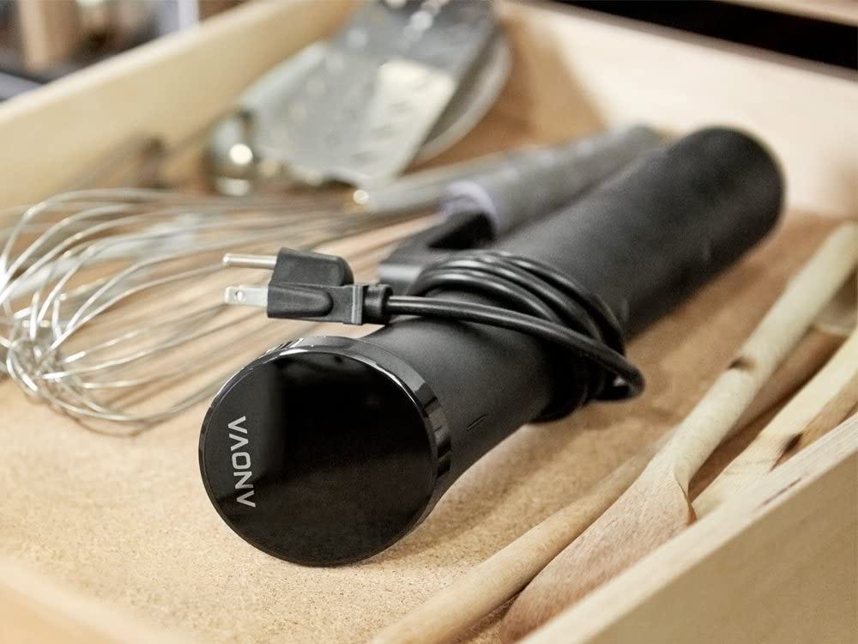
Question: What's the camera's distance to the plug prong near <250, 261>, in inches? A rough figure will do.
Answer: 21

Question: How much is the distance from the two-prong electrical plug near <309, 289> to the black circular end cap near <323, 451>, in inches? A rough figure will do.
Answer: 2

Question: Tell me if the black circular end cap would slide into a 1.9 inches opening without touching the sides. Write 1 for yes and 0 for no.
Answer: 0

